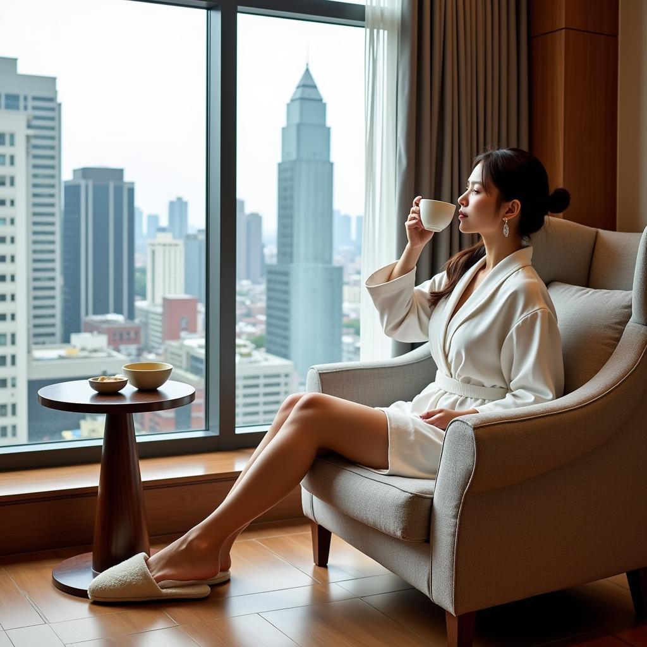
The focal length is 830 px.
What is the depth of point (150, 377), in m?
2.619
